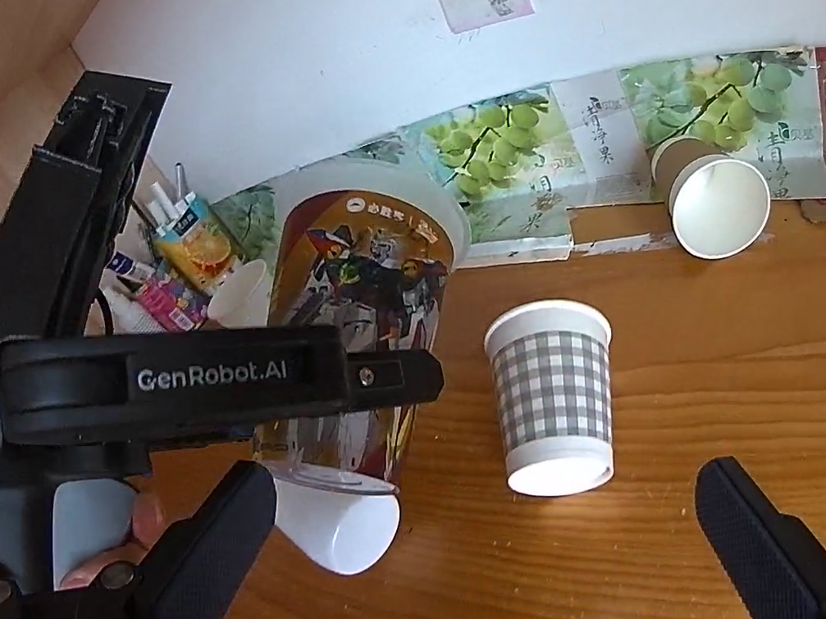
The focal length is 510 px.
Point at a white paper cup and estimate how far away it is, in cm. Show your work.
Location: (545, 350)
Edges: (547, 300), (550, 496)
Apparent span = √((550 - 547)² + (496 - 300)²) = 196 px
True span ≈ 10.2 cm
Distance = focal length · true span / apparent span = 510 · 10.2 / 196 = 26.5 cm
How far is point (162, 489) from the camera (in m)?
0.411
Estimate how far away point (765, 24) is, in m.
0.281
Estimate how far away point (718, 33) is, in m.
0.302
